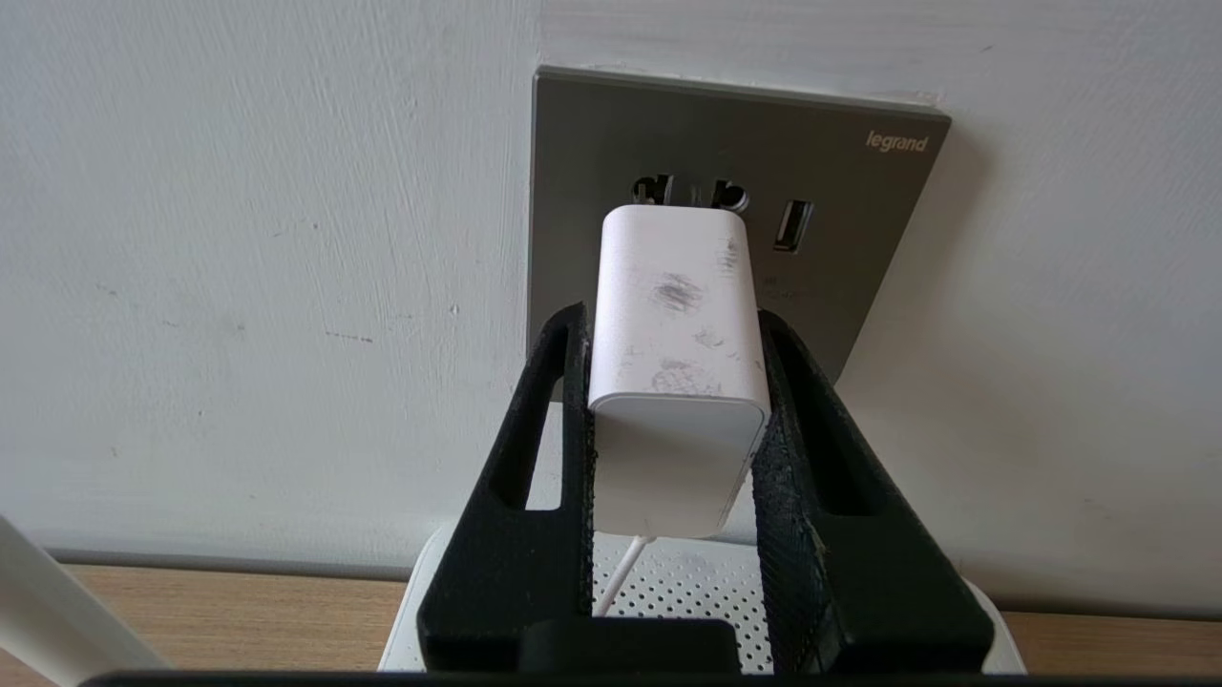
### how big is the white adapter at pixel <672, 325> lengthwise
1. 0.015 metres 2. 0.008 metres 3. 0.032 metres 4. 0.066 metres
4. 0.066 metres

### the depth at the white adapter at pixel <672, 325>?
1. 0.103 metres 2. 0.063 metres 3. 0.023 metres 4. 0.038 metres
1. 0.103 metres

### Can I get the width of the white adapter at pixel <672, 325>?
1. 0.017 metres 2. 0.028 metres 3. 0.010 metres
2. 0.028 metres

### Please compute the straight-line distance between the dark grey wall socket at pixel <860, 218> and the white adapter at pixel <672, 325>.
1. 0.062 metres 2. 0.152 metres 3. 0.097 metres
1. 0.062 metres

